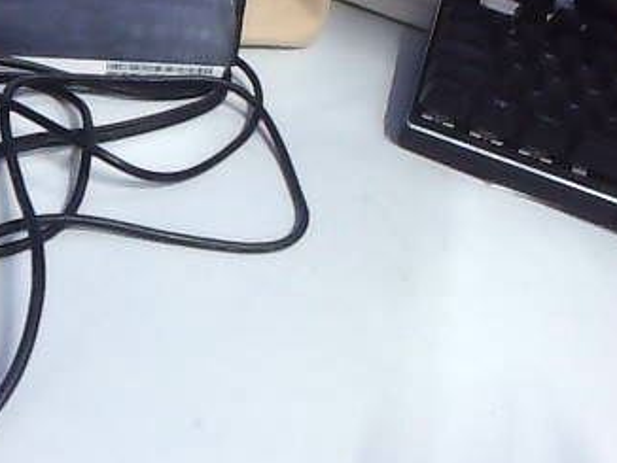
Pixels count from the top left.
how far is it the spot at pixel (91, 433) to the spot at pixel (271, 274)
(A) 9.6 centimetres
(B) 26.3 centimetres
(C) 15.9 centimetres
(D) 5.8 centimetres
(A) 9.6 centimetres
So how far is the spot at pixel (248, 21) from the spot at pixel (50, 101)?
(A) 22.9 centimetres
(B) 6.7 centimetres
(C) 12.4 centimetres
(C) 12.4 centimetres
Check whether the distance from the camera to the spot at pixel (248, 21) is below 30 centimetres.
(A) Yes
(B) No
(B) No
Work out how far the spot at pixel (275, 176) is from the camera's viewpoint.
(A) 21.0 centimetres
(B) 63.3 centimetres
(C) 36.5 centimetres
(C) 36.5 centimetres
